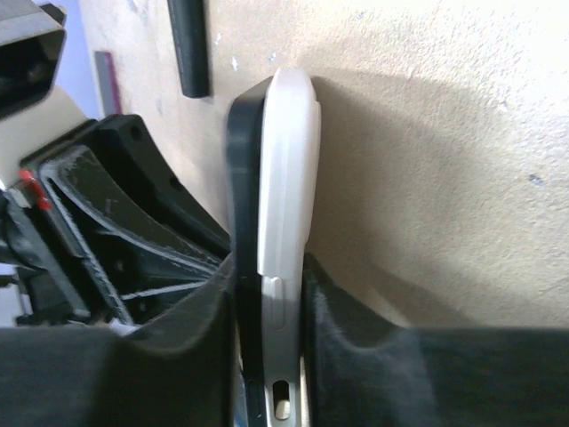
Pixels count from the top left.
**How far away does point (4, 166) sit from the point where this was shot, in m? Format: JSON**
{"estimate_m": 0.156}

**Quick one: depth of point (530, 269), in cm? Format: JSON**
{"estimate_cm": 9.6}

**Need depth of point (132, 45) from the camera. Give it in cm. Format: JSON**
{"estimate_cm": 34.9}

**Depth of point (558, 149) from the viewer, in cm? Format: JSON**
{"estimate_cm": 8.5}

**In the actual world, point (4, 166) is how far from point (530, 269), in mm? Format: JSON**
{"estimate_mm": 190}

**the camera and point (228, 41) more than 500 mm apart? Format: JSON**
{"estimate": false}

